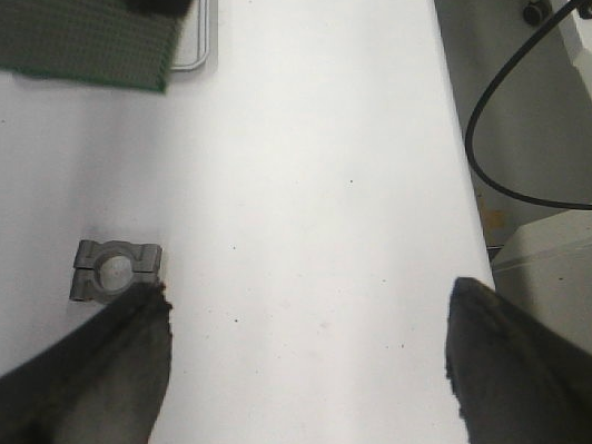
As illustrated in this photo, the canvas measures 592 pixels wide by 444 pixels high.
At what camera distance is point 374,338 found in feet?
1.114

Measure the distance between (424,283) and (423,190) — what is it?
0.210 feet

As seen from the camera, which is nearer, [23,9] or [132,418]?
[132,418]

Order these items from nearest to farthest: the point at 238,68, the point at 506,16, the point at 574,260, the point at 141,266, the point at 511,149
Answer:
1. the point at 141,266
2. the point at 238,68
3. the point at 574,260
4. the point at 511,149
5. the point at 506,16

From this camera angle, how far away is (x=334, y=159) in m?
0.382

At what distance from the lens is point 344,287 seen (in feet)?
1.151

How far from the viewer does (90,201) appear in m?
0.376

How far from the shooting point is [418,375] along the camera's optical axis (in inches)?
13.06

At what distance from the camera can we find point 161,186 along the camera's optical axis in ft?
1.242

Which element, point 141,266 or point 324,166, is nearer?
point 141,266

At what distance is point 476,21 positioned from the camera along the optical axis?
133.1 centimetres

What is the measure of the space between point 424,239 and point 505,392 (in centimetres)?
27.3

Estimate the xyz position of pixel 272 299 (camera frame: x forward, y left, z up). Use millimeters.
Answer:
(349, 15, -49)

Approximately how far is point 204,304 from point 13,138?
188mm

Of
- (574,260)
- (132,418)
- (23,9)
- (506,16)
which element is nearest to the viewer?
(132,418)

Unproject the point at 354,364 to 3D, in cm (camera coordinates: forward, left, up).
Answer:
(33.5, -3.5, -8.6)

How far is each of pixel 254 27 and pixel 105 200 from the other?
0.579 ft

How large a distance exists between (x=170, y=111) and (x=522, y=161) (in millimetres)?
990

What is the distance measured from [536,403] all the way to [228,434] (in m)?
0.272

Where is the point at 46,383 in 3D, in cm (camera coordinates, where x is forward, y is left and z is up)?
(7.8, 3.4, -2.2)

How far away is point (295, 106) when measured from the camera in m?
0.398

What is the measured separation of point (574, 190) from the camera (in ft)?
3.813

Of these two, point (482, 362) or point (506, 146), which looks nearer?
point (482, 362)
